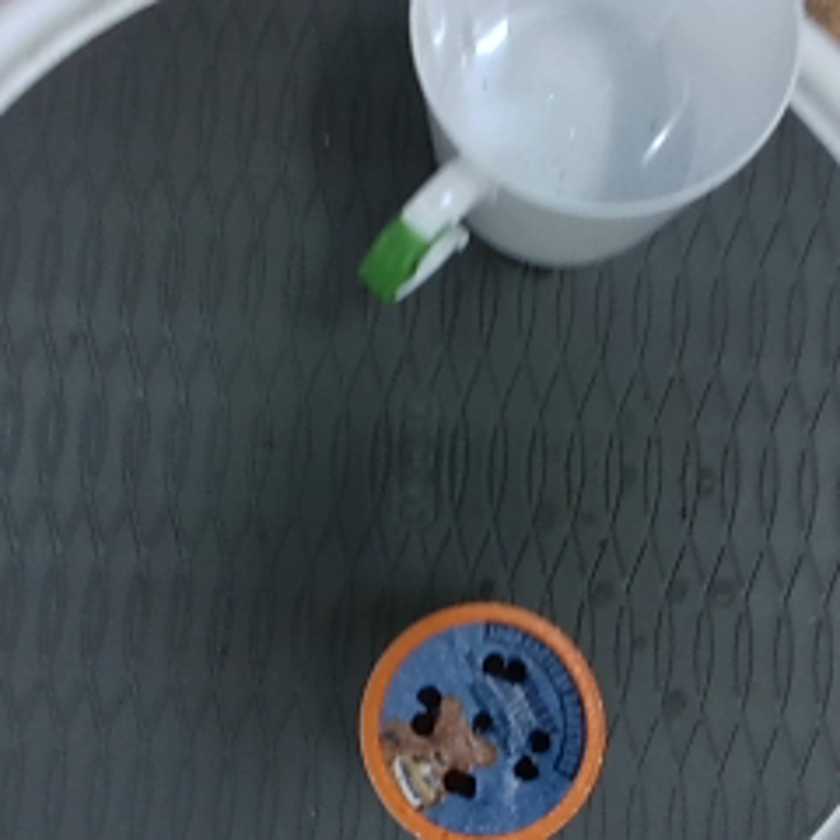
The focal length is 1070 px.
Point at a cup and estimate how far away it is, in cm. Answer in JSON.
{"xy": [600, 124], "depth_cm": 26.7}
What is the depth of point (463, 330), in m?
0.272
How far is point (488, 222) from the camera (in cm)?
24.4
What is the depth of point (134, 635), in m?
0.260
